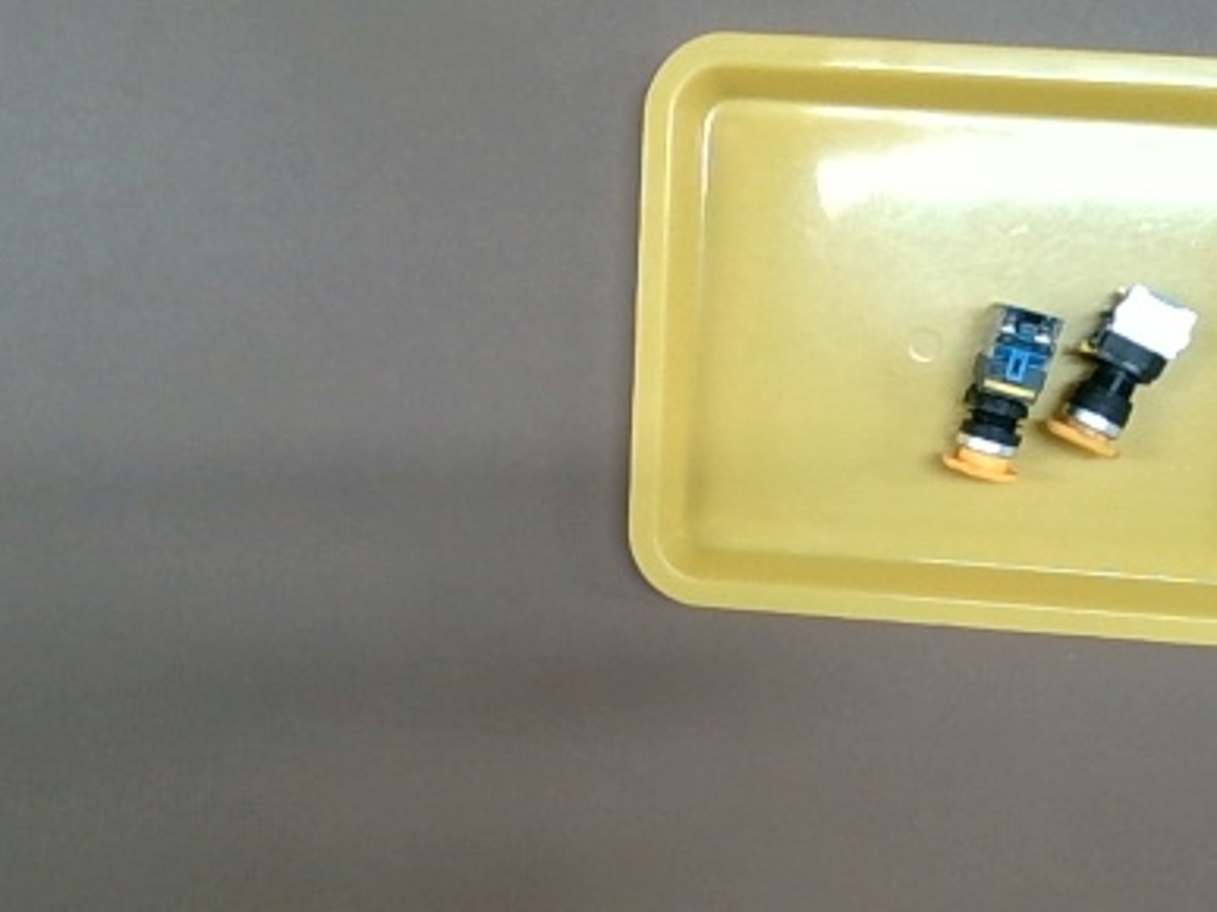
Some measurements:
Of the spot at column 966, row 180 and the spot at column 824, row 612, the spot at column 824, row 612 is higher.
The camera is 605 mm above the table.
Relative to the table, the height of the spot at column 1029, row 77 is 16 mm.
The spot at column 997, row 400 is 32 mm above the table.
